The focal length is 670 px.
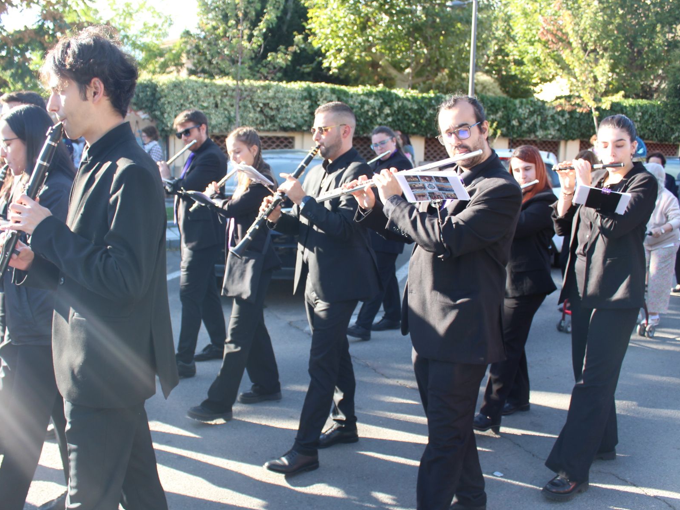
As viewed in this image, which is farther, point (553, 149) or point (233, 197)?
point (553, 149)

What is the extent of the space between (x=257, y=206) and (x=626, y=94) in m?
22.9

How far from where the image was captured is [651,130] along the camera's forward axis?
25.3m

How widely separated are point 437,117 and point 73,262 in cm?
197

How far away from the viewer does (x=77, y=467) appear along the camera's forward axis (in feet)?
7.37

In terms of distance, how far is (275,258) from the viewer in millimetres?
4544

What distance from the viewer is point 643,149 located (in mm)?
4319

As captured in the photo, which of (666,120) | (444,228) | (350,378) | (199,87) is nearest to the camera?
(444,228)

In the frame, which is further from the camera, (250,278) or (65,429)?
(250,278)

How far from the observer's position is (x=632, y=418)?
4.71 metres

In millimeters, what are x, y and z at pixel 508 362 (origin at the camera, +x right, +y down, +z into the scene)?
(1070, 683, 4309)

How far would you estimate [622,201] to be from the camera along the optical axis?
3.46 meters

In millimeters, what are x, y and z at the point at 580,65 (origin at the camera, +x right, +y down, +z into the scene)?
(7968, -6265, 22553)

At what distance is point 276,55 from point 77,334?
730 inches

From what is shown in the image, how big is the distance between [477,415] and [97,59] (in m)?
3.33

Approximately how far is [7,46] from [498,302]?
12.9m

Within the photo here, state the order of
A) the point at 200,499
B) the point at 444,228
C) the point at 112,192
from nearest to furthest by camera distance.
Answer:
1. the point at 112,192
2. the point at 444,228
3. the point at 200,499

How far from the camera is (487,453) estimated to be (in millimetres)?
4098

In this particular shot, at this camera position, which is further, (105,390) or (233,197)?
(233,197)

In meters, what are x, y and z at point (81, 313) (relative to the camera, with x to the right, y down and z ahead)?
(-0.86, 0.20, 2.21)

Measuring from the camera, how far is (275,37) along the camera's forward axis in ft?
80.0

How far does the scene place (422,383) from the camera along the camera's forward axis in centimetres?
324

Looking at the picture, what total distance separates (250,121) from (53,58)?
17130mm
